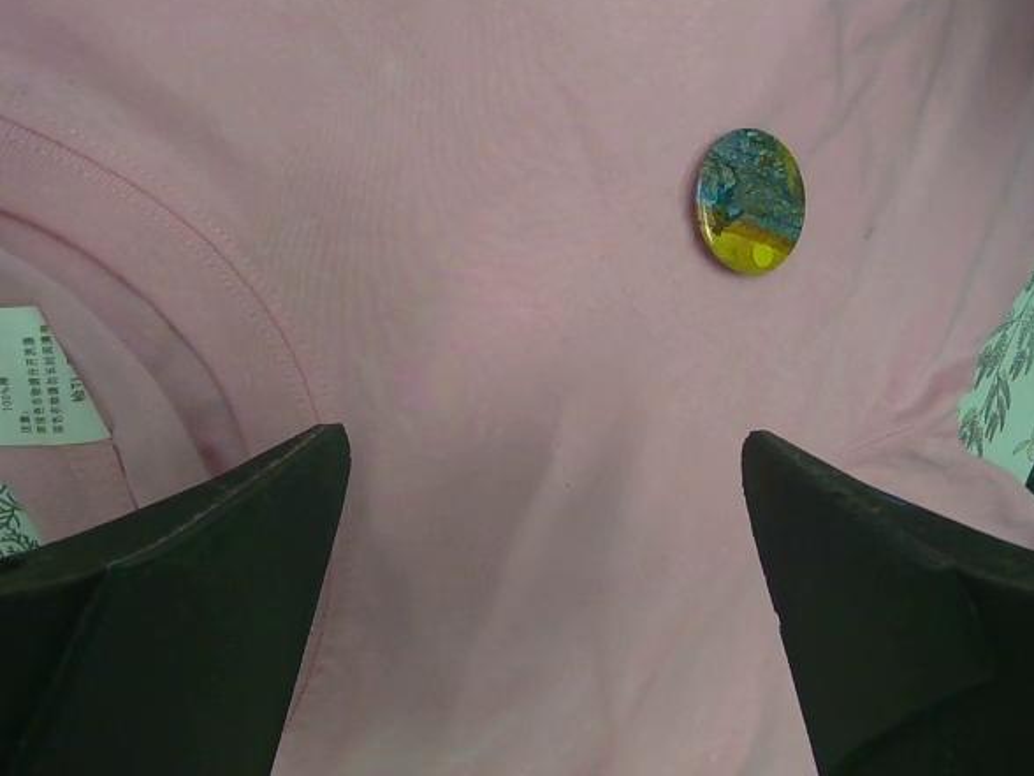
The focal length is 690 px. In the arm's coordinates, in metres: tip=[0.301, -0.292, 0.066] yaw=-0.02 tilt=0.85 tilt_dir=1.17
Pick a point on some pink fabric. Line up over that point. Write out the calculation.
Pink fabric: pixel (380, 168)
Where the gripper would land: (480, 409)
Error right in the picture ≈ -0.026 m
Error up in the picture ≈ 0.063 m
Picture right, in the arm's axes = (cos(yaw), sin(yaw)) = (cos(-0.02), sin(-0.02)) = (1.000, -0.020)
Picture up, in the arm's axes = (-sin(yaw), cos(yaw)) = (0.020, 1.000)
Move = error right × picture right + error up × picture up = -0.026 × (1.000, -0.020) + 0.063 × (0.020, 1.000) = (-0.025, 0.064) m
Target = tip + move = (0.301, -0.292) + (-0.025, 0.064) = (0.276, -0.228) m
Distance to move = √((-0.025)² + 0.064²) = 0.069 m
Lined up before moving (within 0.02 m)? 0.069 ≥ 0.02, so no
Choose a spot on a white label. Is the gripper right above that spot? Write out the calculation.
White label: pixel (44, 402)
Where the gripper would land: (480, 409)
Error right in the picture ≈ -0.100 m
Error up in the picture ≈ 0.008 m
Picture right, in the arm's axes = (cos(yaw), sin(yaw)) = (cos(-0.02), sin(-0.02)) = (1.000, -0.020)
Picture up, in the arm's axes = (-sin(yaw), cos(yaw)) = (0.020, 1.000)
Move = error right × picture right + error up × picture up = -0.100 × (1.000, -0.020) + 0.008 × (0.020, 1.000) = (-0.100, 0.010) m
Target = tip + move = (0.301, -0.292) + (-0.100, 0.010) = (0.201, -0.282) m
Distance to move = √((-0.100)² + 0.010²) = 0.100 m
Lined up (within 0.02 m)? 0.100 ≥ 0.02, so no
